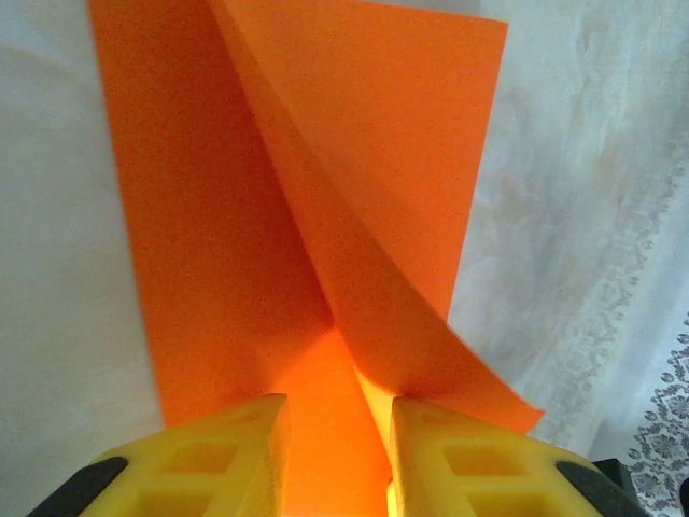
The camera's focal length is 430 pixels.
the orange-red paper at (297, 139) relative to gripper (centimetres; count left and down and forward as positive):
(0.8, -5.8, 1.2)
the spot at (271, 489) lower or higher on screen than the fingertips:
lower
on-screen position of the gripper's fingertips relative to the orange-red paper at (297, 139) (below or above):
below
